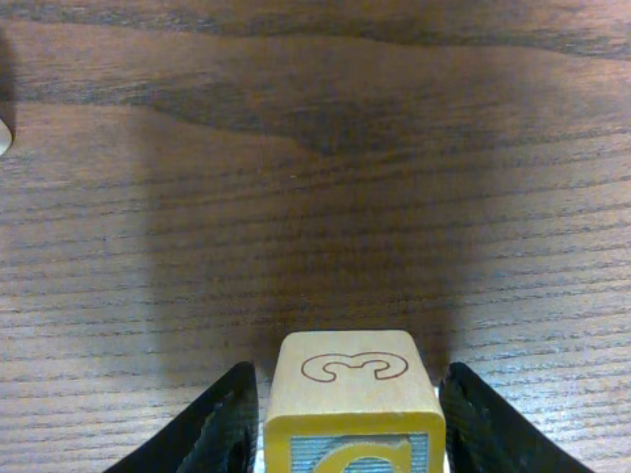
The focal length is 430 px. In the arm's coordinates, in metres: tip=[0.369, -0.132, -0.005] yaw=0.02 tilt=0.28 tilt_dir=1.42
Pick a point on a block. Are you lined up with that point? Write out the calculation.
Block: pixel (356, 421)
Spot straight below the gripper: (341, 387)
Gap right in the image: about 0.001 m
Gap up in the image: about 0.009 m, after correcting for the viewing angle (in raw pixels, the point is below the landing spot)
Image right, in the arm's axes = (cos(yaw), sin(yaw)) = (cos(0.02), sin(0.02)) = (1.000, 0.020)
Image up, in the arm's axes = (-sin(yaw), cos(yaw)) = (-0.020, 1.000)
Move = gap right * image right + gap up * image up = 0.001 * (1.000, 0.020) + 0.009 * (-0.020, 1.000) = (0.001, 0.009) m
New position = tip + move = (0.369, -0.132) + (0.001, 0.009) = (0.370, -0.123) m
Length of the move = sqrt(0.001^2 + 0.009^2) = 0.009 m
Lined up (within 0.02 m)? 0.009 < 0.02, so yes
